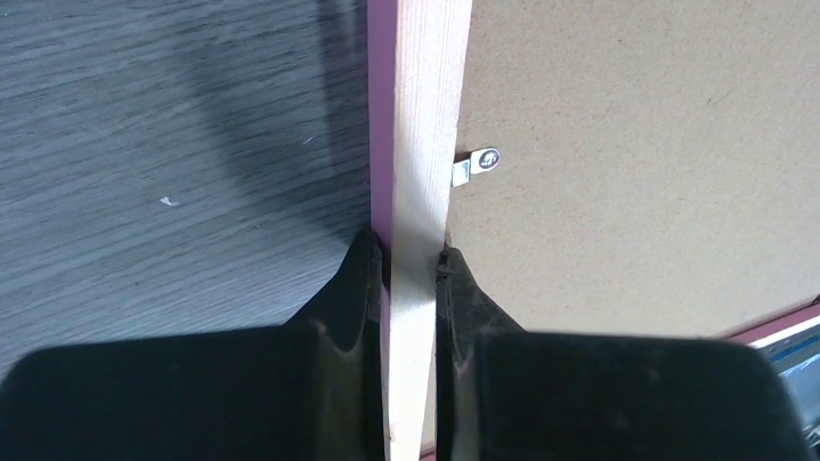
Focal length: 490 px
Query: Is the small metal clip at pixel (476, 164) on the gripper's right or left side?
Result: Right, judging by the image.
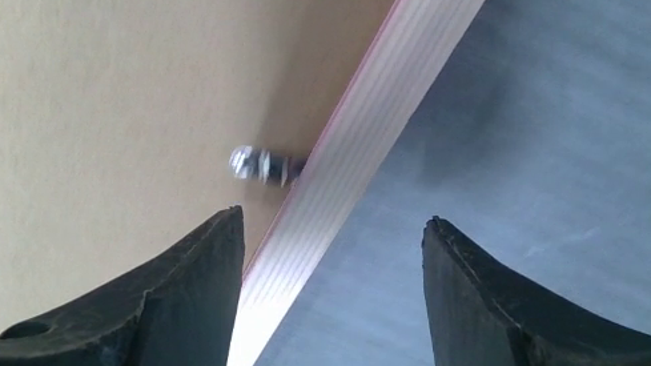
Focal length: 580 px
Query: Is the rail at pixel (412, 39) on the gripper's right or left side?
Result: Right, judging by the image.
